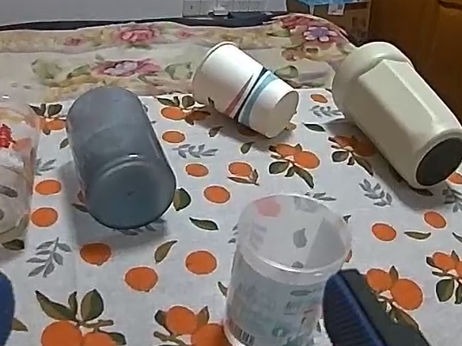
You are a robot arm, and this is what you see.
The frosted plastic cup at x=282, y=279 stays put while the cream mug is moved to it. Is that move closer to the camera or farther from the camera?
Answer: closer
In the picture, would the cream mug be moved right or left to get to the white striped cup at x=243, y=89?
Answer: left
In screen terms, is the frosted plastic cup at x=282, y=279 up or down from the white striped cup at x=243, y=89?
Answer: down
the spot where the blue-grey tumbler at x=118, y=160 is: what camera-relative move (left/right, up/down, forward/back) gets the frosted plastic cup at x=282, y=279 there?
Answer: left 86 millimeters, up 53 millimeters, forward 101 millimeters
